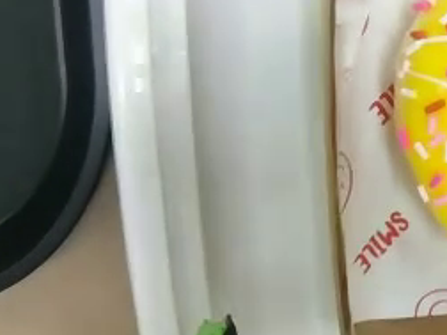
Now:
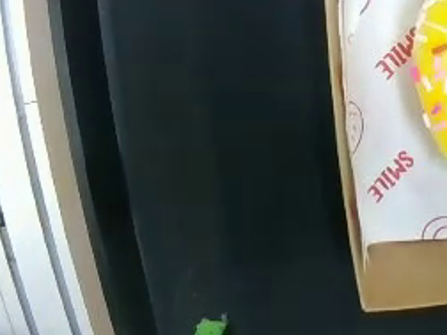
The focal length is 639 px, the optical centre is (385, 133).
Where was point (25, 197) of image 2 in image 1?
out of view
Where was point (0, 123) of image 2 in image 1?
out of view
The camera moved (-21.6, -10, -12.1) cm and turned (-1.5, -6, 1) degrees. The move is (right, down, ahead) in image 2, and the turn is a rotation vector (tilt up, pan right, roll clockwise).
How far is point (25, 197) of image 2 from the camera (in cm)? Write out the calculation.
Match in image 1: out of view, so can't triangulate
Estimated depth ≈ 34.3 cm
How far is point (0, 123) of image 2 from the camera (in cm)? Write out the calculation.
Match in image 1: out of view, so can't triangulate
Estimated depth ≈ 32.9 cm
